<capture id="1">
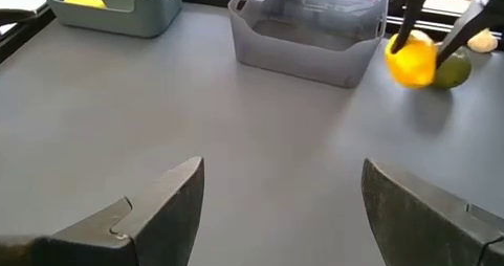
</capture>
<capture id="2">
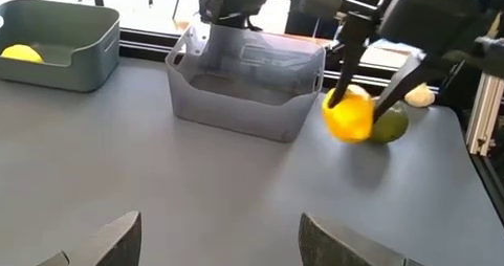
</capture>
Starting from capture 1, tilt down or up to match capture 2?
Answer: Up.
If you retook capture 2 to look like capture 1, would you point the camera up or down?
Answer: Down.
